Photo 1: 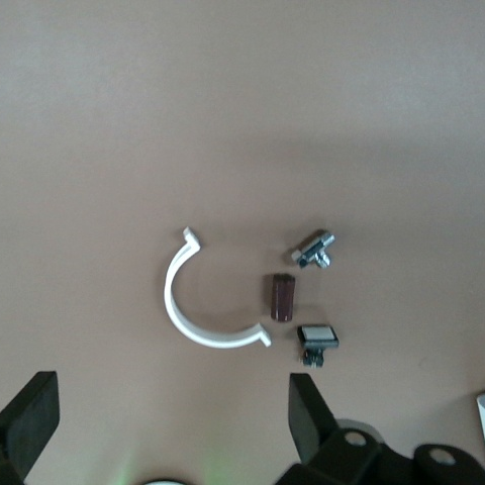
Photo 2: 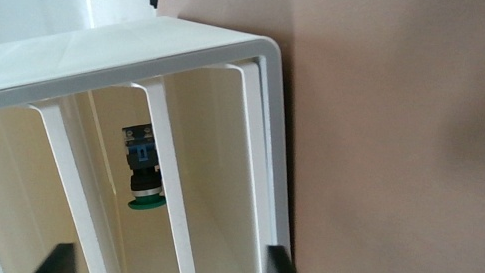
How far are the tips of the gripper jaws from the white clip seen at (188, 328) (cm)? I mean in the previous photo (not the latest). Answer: About 37.8 centimeters straight-line.
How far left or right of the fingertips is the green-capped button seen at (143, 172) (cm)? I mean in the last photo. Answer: Roughly 3.6 centimeters left for the green-capped button seen at (143, 172).
